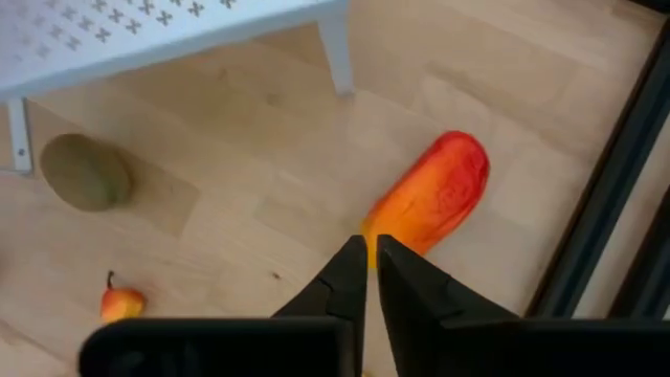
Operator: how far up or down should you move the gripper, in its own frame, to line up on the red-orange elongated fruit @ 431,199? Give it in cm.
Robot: 3.2 centimetres down
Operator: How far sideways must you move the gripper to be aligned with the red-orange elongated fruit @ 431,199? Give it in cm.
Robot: 5.4 centimetres to the right
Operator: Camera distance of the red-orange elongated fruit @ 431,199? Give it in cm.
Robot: 23.0 centimetres
